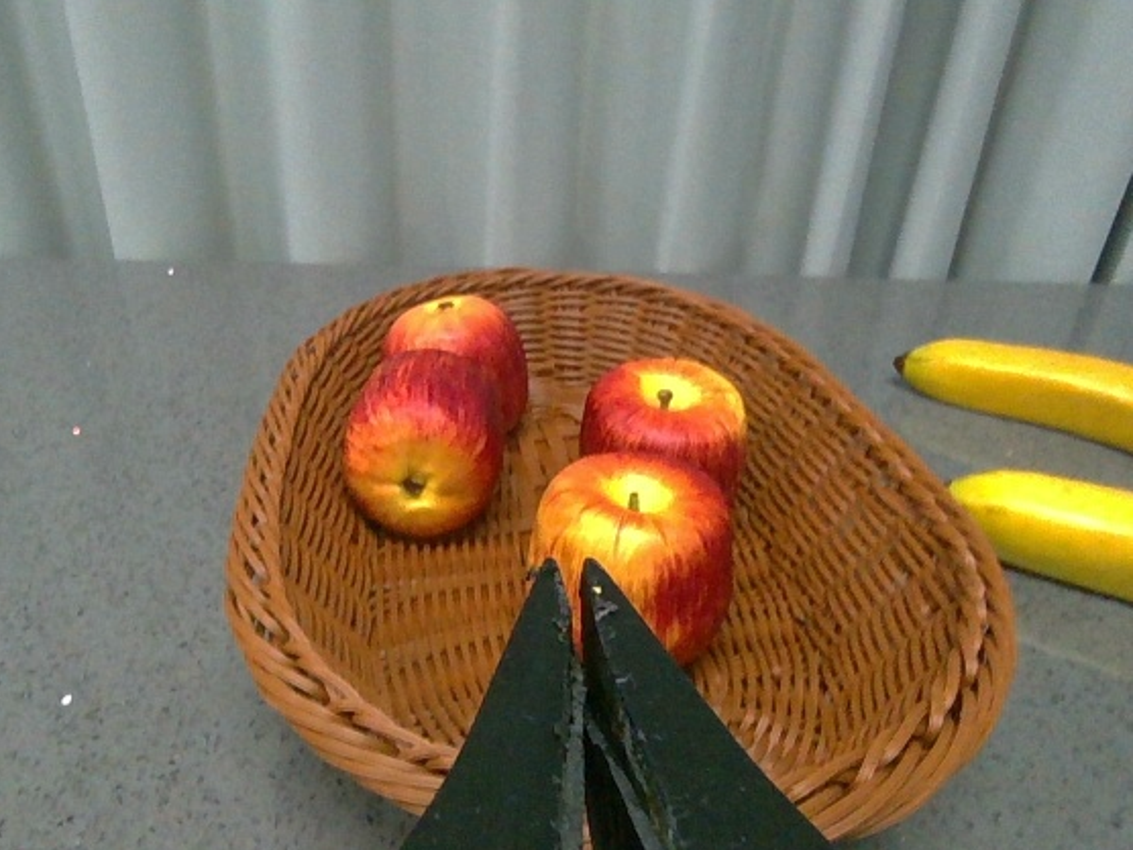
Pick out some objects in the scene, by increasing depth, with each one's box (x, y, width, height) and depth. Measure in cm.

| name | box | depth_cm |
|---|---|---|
| red apple | [528, 453, 206, 212] | 24.0 |
| brown wicker basket | [226, 269, 791, 569] | 26.2 |
| red apple | [342, 349, 161, 189] | 30.6 |
| red apple | [579, 359, 167, 142] | 31.6 |
| yellow banana | [948, 469, 185, 132] | 32.0 |
| red apple | [383, 294, 145, 138] | 36.5 |
| yellow banana | [895, 338, 238, 115] | 42.6 |

